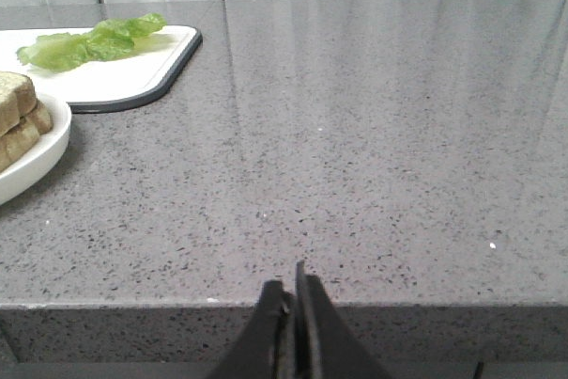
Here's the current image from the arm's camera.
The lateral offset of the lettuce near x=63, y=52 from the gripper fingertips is 0.215m to the left.
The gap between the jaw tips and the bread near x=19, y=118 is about 0.267m.
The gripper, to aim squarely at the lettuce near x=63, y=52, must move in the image up.
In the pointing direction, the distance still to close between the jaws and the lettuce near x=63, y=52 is 0.360m.
